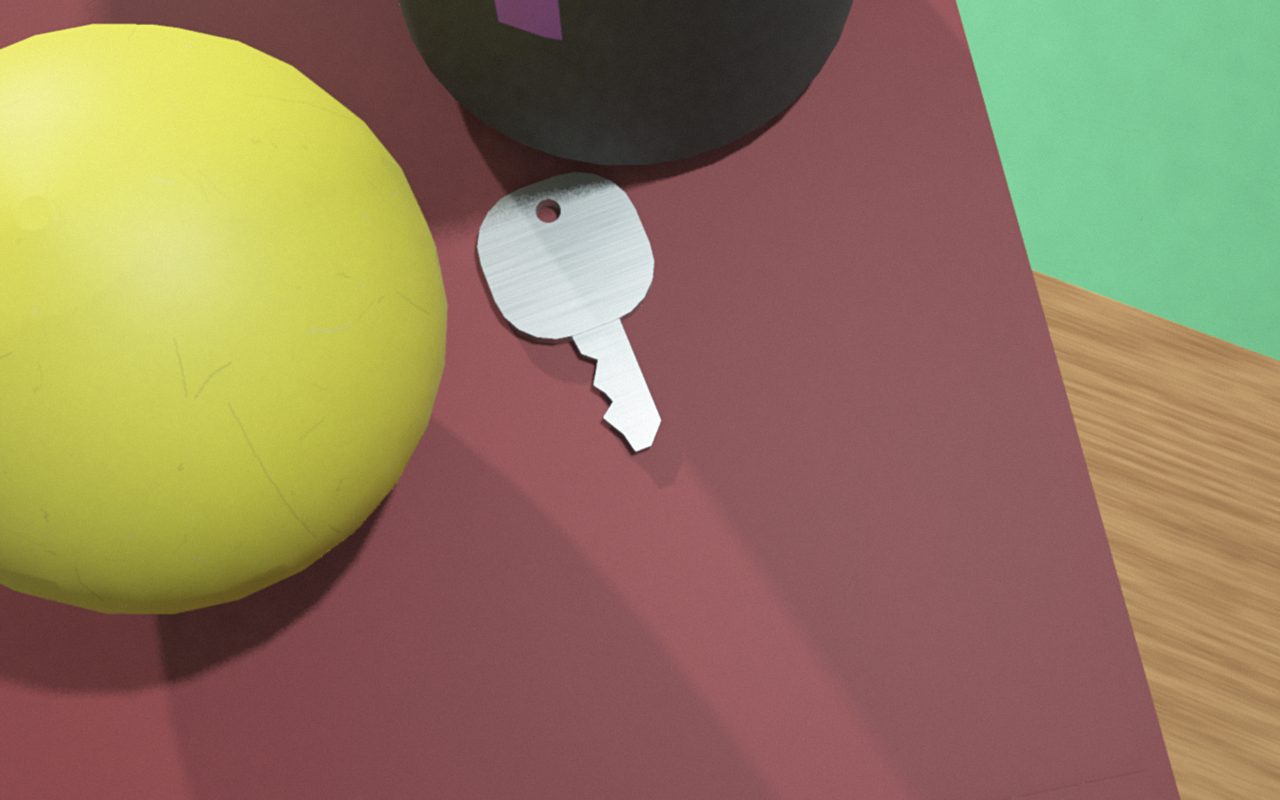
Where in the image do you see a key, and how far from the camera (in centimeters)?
(576, 282), 21.3 centimeters

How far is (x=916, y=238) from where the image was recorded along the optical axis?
21.8 cm

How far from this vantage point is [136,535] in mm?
150

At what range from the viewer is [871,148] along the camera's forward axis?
0.22 metres

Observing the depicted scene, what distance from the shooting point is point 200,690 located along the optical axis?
0.20 m

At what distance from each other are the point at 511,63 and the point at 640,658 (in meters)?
0.09

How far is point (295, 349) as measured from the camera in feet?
0.49

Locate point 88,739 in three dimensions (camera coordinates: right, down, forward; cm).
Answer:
(-7.9, 4.9, 19.9)

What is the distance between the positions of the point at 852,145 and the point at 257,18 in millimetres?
99

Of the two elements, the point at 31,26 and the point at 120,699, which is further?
the point at 31,26

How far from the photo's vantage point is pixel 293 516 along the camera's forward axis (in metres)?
0.16

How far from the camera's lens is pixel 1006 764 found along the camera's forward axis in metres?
0.20

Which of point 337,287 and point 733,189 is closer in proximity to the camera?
point 337,287

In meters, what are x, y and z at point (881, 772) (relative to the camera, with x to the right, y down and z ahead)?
(0.034, 0.053, 0.198)

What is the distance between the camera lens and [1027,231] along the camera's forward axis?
1.65 metres

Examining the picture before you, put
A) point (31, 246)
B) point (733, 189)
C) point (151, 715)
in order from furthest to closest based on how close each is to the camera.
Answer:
1. point (733, 189)
2. point (151, 715)
3. point (31, 246)

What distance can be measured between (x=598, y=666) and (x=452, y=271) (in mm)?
65
